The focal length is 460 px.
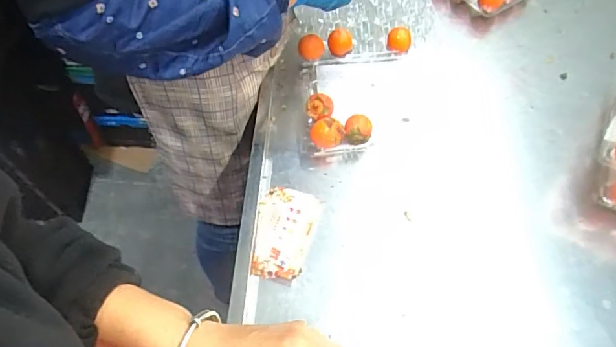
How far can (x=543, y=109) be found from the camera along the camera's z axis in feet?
2.27

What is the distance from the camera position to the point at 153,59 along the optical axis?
18.11 inches

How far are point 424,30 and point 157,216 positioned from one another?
1.08 m

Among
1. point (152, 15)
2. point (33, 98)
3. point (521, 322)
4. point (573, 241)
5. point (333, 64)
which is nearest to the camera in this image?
point (152, 15)

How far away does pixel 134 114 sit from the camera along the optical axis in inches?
58.31

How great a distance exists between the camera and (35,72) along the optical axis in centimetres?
131.2

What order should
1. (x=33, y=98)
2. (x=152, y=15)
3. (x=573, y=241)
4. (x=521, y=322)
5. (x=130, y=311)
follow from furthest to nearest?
(x=33, y=98) > (x=573, y=241) > (x=521, y=322) > (x=152, y=15) > (x=130, y=311)

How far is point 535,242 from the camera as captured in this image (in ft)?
1.88

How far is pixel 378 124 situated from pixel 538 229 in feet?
0.83

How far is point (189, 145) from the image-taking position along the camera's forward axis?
0.69 meters

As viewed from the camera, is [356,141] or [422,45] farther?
[422,45]

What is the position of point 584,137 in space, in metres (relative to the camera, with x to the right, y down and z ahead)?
(0.402, -0.052, 0.664)

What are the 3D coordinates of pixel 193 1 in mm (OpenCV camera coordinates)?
(-110, -165, 439)

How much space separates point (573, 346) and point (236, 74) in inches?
20.40

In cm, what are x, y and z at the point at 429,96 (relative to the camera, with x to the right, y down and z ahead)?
(18.6, -11.8, 69.9)

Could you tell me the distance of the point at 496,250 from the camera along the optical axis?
1.863 ft

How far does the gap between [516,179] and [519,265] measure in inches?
4.97

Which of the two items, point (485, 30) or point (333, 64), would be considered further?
point (485, 30)

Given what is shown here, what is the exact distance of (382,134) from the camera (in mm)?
661

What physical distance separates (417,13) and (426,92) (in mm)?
157

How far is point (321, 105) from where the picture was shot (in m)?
0.63

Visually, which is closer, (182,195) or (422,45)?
(422,45)

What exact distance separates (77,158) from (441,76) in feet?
4.40
